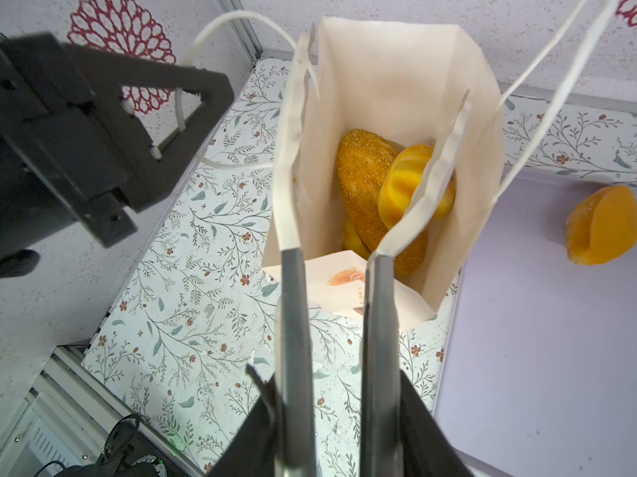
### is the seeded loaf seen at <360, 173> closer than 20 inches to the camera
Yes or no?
Yes

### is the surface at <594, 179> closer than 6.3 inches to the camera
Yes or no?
No

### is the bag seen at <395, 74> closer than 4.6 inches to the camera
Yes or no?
No

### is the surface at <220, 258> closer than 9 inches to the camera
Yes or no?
No

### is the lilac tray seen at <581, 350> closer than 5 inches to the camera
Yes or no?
No

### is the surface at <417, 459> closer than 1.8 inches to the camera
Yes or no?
No

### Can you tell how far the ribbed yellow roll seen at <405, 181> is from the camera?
Maybe 9.1 inches.

